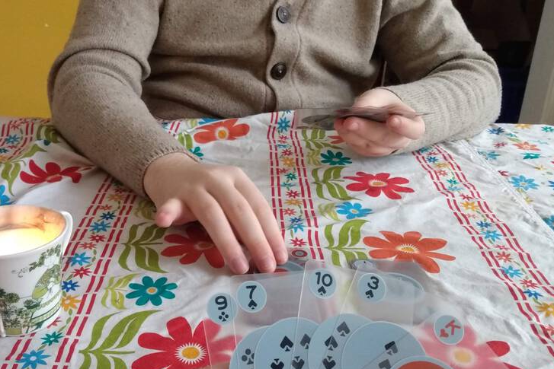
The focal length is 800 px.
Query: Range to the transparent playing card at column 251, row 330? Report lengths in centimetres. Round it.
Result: Estimated at 43 cm.
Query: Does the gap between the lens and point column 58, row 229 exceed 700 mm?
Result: no
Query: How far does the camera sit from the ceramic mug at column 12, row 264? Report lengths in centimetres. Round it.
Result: It's about 49 cm away.
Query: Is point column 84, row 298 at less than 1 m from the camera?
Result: yes
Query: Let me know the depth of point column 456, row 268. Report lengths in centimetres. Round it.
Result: I'd say 59 cm.
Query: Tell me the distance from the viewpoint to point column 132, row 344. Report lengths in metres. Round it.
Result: Looks like 0.51 m.
